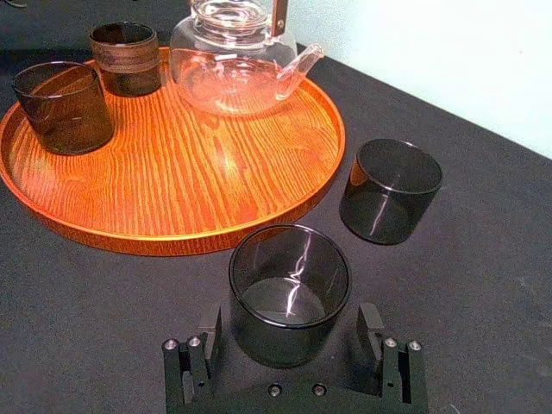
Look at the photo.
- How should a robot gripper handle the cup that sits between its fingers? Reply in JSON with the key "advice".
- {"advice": "Close the fingers gently and evenly on its sides, keep it upright, and avoid squeezing hard because it looks like breakable glass."}
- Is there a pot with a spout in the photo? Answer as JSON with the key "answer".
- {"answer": "yes"}
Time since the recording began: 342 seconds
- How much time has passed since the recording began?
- 342 seconds
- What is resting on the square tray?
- The tray is round; two cups and a teapot.
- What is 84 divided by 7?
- 84 divided by 7 is 12.
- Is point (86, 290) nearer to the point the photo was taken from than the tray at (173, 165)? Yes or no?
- Yes
